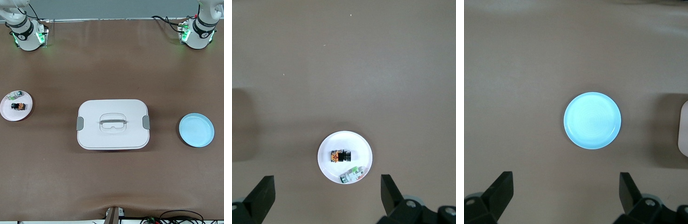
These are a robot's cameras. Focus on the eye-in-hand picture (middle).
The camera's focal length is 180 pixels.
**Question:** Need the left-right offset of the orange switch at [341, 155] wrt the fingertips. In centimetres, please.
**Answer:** Right 2.3 centimetres.

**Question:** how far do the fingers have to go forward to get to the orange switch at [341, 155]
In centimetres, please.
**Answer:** 42.1 centimetres.

